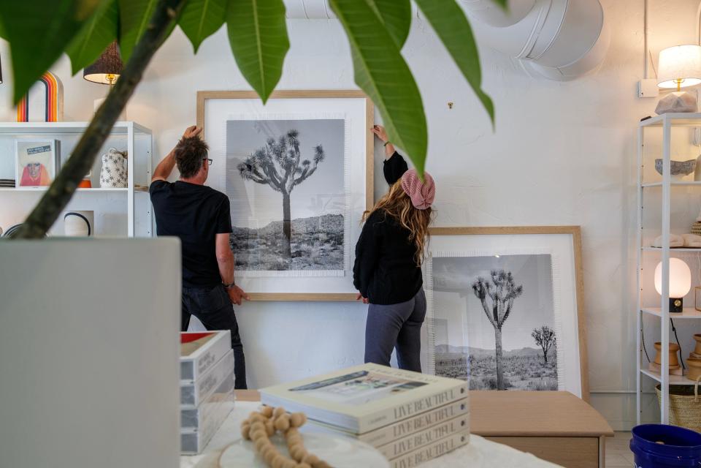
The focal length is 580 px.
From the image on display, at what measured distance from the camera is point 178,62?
364cm

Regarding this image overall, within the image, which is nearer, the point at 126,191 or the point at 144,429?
the point at 144,429

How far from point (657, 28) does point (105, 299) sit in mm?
4006

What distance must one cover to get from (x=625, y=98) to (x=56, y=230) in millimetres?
3669

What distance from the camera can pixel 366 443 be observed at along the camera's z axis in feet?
2.24

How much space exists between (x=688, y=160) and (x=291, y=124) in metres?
2.41

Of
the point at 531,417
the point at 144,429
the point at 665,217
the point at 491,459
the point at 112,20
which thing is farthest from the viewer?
the point at 665,217

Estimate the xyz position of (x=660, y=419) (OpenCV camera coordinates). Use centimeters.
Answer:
(190, 113, 355)

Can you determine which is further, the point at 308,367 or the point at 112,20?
the point at 308,367

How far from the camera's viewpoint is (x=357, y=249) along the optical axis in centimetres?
327

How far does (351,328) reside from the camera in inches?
142

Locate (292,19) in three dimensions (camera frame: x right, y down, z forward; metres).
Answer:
(-0.36, -1.32, 3.56)

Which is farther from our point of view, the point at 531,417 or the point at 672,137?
the point at 672,137

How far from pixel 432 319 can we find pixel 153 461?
318 cm

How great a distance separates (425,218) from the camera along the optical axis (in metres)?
3.16

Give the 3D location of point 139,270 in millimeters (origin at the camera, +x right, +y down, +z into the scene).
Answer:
(-144, 25, 395)

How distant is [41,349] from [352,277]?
321 centimetres

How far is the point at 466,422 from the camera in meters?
0.89

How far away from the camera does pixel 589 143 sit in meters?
3.57

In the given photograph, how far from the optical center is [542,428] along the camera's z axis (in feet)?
4.52

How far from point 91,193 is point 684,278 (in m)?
3.61

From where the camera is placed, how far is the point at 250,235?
3598mm

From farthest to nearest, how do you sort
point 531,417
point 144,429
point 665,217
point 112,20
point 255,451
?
point 665,217 → point 531,417 → point 255,451 → point 112,20 → point 144,429
